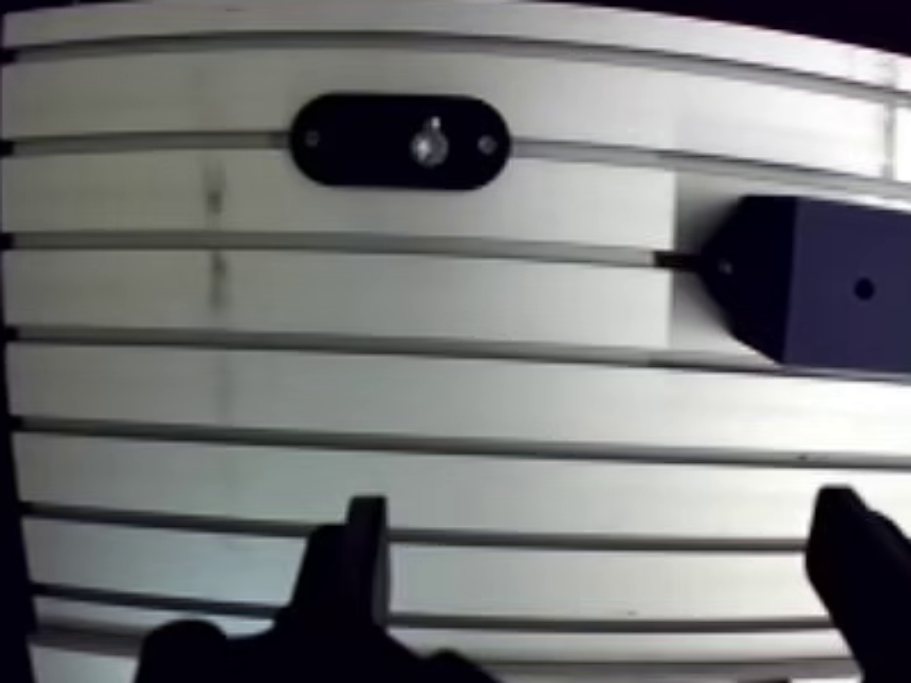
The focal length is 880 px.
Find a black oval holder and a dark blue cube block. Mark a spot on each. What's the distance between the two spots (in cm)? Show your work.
Black oval holder: pixel (352, 145), depth ≈ 39.6 cm
Dark blue cube block: pixel (791, 298), depth ≈ 35.7 cm
Offset across the image ≈ 20.7 cm
Depth offset = 39.6 - 35.7 = 3.9 cm
Straight-line distance = √(offset across the image² + depth offset²) = √(20.7² + 3.9²) = 21.1 cm
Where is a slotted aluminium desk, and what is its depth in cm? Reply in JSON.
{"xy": [398, 446], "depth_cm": 45.0}
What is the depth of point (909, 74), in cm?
39.5
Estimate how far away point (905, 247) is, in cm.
35.1
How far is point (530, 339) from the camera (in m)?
0.432
